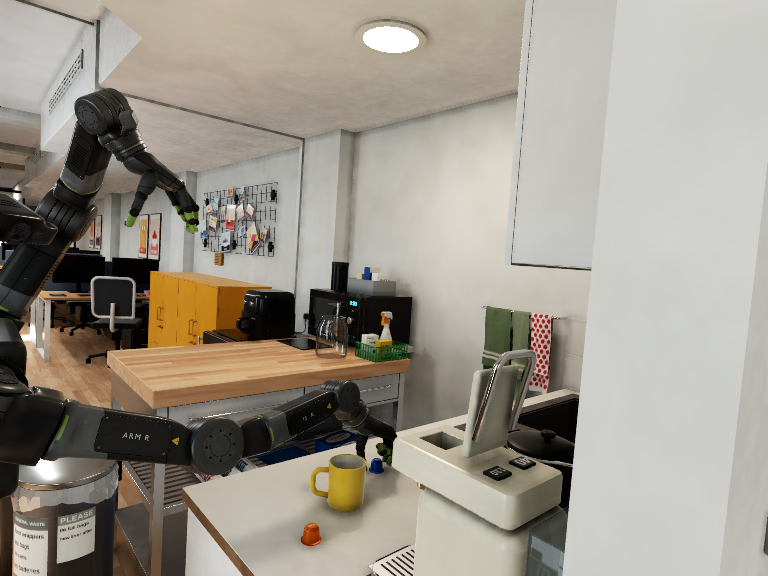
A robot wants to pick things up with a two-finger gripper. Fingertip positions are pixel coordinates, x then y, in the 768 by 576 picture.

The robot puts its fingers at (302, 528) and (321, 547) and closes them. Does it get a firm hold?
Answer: Yes

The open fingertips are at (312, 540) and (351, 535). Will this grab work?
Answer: No

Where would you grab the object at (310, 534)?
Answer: [[291, 540], [330, 535]]

